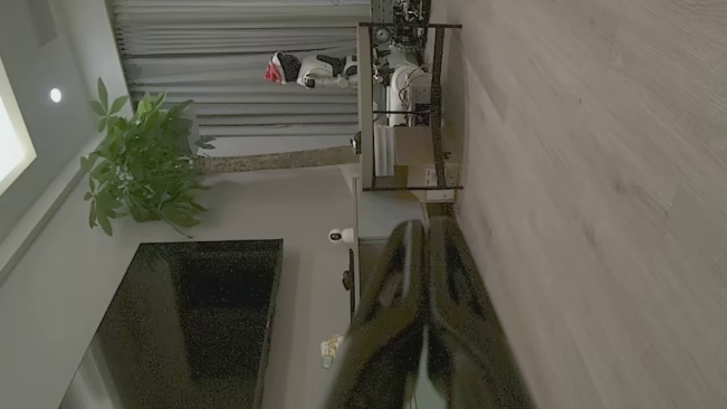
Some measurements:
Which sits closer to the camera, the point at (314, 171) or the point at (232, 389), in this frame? The point at (232, 389)
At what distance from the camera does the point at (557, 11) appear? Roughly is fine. 1.3 metres
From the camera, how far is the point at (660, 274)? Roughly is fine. 0.9 metres
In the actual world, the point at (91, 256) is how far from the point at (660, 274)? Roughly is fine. 3.2 metres
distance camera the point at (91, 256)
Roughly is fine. 3.4 metres
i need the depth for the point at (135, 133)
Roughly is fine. 3.6 metres
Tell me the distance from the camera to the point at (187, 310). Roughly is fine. 2.8 metres
